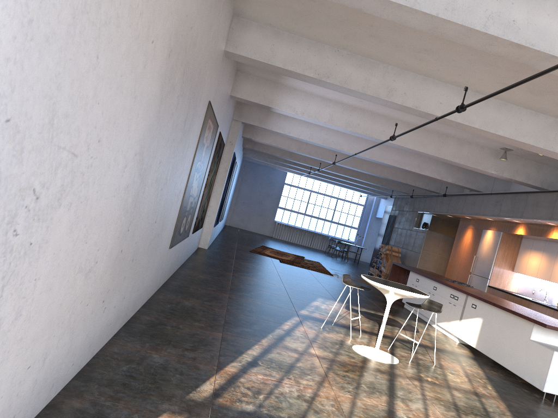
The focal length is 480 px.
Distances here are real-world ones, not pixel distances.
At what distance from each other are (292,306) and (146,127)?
5101 mm

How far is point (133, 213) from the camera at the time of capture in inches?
151

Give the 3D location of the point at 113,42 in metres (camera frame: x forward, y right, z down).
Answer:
(2.35, -0.91, -0.87)

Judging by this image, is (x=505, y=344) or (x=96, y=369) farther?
(x=505, y=344)

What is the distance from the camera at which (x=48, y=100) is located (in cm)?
184

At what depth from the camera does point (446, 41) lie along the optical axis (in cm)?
578

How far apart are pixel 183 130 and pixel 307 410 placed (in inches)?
122

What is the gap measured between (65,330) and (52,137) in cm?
138

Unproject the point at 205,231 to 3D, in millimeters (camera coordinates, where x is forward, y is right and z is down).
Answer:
(12673, -2464, 317)

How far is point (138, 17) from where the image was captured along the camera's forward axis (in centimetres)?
263

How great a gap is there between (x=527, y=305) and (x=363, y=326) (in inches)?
182

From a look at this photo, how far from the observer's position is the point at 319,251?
24.7m

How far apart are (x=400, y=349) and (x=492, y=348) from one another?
1.74 metres

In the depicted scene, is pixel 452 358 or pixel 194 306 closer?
pixel 194 306

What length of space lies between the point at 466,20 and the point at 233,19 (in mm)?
3677

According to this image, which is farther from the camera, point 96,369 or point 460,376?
point 460,376

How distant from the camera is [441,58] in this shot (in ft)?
20.7

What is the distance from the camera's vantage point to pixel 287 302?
326 inches

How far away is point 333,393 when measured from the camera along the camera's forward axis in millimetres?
4433

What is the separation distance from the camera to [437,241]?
15851mm

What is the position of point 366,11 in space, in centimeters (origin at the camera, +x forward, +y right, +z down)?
(444, 61, -191)

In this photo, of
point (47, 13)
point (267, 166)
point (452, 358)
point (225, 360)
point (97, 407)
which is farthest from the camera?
point (267, 166)

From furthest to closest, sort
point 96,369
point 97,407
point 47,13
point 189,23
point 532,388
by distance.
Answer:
point 532,388
point 189,23
point 96,369
point 97,407
point 47,13
